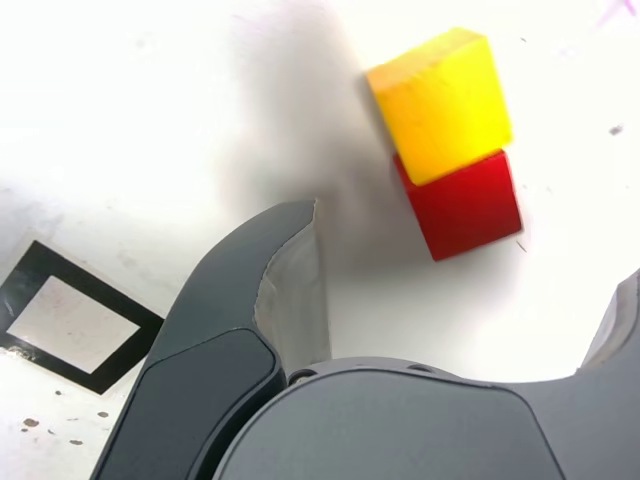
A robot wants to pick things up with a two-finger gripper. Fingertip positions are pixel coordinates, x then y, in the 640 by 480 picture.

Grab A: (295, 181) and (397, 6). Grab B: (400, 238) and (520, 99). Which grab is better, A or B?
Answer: B

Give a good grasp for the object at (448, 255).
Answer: [[371, 173], [515, 111]]

